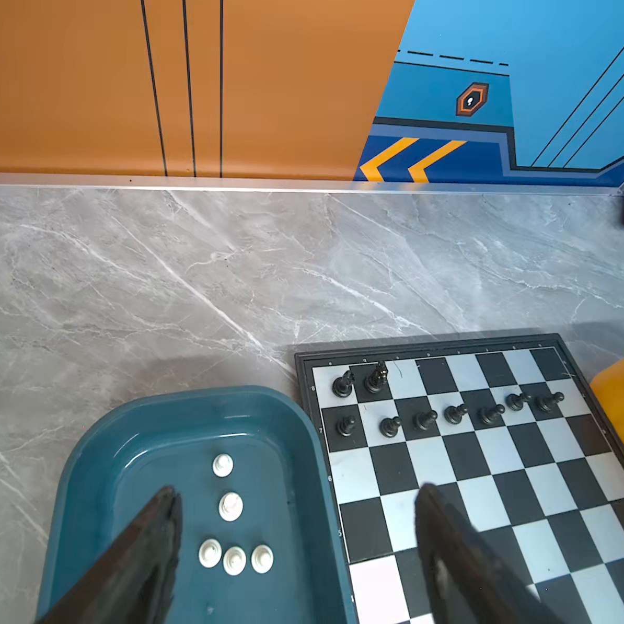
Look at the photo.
Would cropping away the right half of the photo leave the part of the blue tray seen at (156, 442) in it?
yes

From the viewpoint of someone looking back toward the camera, is the board seen at (539, 476) on their right or left?
left

